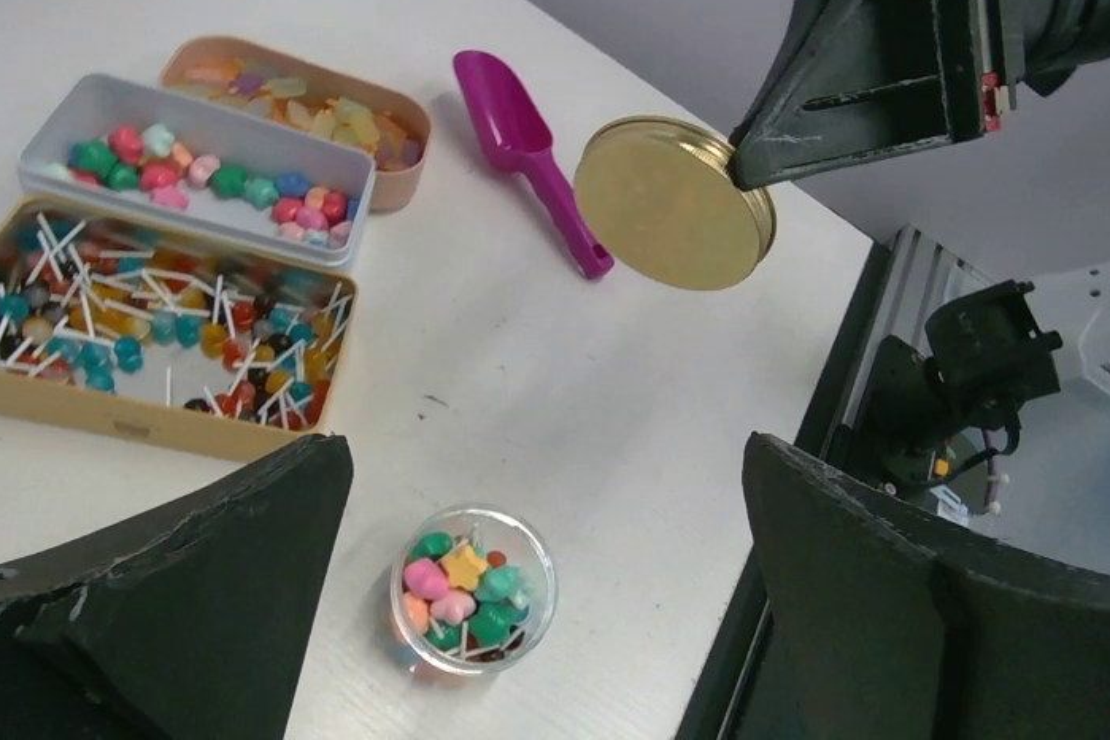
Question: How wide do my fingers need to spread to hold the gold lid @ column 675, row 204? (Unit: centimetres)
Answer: My estimate is 8 centimetres.

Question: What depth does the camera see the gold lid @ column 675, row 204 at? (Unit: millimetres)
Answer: 265 millimetres from the camera.

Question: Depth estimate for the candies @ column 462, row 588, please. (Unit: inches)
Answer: I'd estimate 14 inches.

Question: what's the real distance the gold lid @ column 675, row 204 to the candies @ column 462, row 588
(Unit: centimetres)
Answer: Straight line: 22 centimetres.

